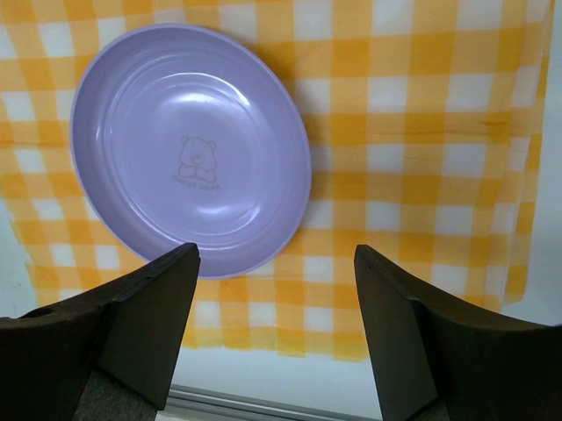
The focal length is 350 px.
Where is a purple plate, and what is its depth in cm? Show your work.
Pixel: (189, 149)
Opposite edges: (132, 32), (251, 269)
Apparent size = √((251 - 132)² + (269 - 32)²) = 265 px
True size ≈ 19.5 cm
Depth = focal length · true size / apparent size = 350 · 19.5 / 265 = 25.8 cm
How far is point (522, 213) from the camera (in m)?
0.249
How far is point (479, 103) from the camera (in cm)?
22.7
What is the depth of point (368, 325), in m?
0.125
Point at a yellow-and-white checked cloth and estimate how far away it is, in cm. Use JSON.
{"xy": [421, 132], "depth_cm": 24.1}
